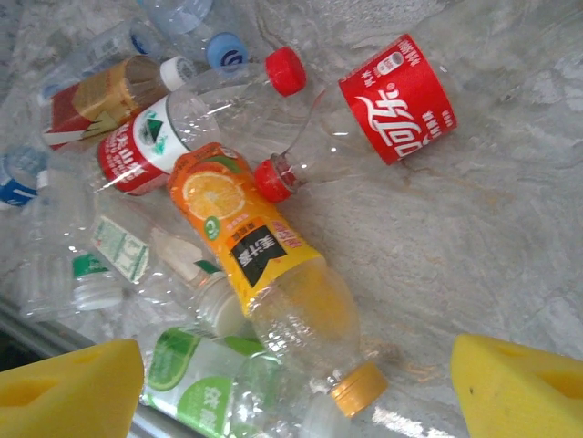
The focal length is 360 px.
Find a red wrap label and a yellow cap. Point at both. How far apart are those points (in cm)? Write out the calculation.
Red wrap label: pixel (395, 98), depth ≈ 18.8 cm
Yellow cap: pixel (365, 383), depth ≈ 18.9 cm
Gap across the image ≈ 15.3 cm
Depth gap = 18.9 - 18.8 = 0.1 cm
Straight-line distance = sqrt(gap across the image^2 + depth gap^2) = sqrt(15.3^2 + 0.1^2) = 15.3 cm
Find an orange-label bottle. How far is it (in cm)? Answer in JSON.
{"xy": [256, 245], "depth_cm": 21.9}
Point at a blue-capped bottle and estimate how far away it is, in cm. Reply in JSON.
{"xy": [201, 27], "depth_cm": 30.3}
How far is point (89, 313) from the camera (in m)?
0.387
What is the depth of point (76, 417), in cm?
6.7
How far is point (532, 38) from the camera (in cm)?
21.3
